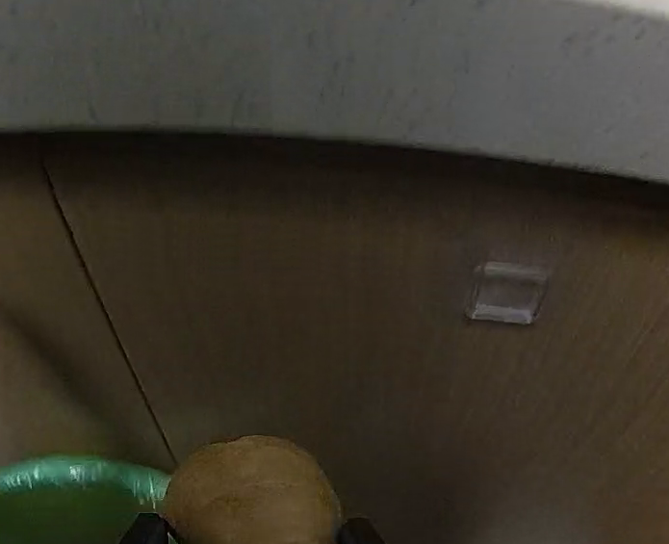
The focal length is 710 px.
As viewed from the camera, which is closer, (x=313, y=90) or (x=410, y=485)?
(x=313, y=90)

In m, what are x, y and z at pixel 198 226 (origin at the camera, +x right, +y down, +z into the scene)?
(-0.046, -0.016, 0.243)

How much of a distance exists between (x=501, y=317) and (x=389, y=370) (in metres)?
0.059

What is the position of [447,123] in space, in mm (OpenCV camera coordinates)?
(28, -36, 173)

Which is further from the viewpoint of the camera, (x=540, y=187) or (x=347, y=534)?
(x=540, y=187)

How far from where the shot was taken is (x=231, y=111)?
7.00 inches

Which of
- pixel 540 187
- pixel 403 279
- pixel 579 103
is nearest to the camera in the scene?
pixel 579 103

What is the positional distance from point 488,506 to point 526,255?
21.0 cm

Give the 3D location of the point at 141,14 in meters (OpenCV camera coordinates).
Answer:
(-0.043, -0.061, 0.158)

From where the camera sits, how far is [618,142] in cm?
16.9

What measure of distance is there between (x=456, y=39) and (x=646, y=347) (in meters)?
0.150

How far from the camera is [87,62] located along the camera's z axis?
6.66 inches

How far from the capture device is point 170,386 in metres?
0.339

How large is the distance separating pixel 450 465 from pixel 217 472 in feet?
0.796

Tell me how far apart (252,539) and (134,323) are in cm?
19.4

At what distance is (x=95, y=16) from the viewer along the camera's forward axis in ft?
0.523

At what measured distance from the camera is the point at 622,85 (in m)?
0.157

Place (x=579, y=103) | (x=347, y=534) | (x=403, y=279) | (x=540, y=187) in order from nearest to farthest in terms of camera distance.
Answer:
(x=347, y=534)
(x=579, y=103)
(x=540, y=187)
(x=403, y=279)

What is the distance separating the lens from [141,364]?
0.326 metres

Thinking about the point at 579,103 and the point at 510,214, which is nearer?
the point at 579,103

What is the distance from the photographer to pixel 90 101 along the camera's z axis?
0.587 feet

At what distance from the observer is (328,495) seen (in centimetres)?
13.3

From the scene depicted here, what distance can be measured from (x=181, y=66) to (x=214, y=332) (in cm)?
14.7
